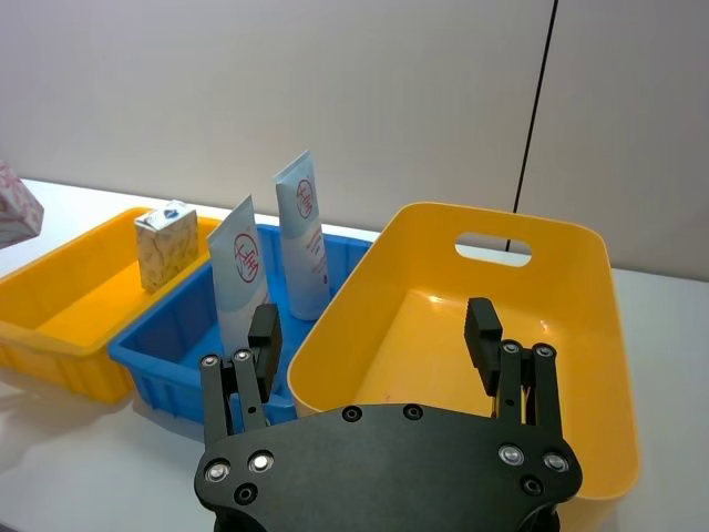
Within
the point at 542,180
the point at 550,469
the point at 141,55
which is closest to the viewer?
the point at 550,469

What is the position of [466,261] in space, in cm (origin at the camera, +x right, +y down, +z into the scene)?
(11.4, -0.3, 45.1)

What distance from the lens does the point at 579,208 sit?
546mm

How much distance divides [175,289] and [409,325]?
0.760 feet

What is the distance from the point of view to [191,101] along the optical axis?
24.78 inches

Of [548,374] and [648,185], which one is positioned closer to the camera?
[548,374]

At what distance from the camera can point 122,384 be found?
0.379 metres

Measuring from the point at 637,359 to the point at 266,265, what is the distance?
1.333ft

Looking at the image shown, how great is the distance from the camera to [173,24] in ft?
1.894

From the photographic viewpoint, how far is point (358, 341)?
37.2 cm

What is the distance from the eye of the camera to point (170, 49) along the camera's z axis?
59.7cm

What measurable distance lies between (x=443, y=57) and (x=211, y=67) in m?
0.315

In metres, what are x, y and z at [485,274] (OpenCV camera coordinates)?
(0.134, 0.011, 0.452)

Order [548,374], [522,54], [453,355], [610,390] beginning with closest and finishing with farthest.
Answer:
[548,374]
[610,390]
[453,355]
[522,54]

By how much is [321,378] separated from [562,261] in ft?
0.826

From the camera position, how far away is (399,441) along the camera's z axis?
0.369 ft

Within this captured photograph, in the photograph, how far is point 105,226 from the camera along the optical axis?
515mm

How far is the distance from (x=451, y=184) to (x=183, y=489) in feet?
1.499

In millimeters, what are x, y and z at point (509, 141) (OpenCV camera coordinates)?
(186, -149, 528)

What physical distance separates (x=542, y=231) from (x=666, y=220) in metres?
0.240

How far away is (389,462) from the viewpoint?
107mm

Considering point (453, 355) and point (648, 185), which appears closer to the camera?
point (453, 355)

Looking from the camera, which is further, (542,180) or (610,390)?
(542,180)
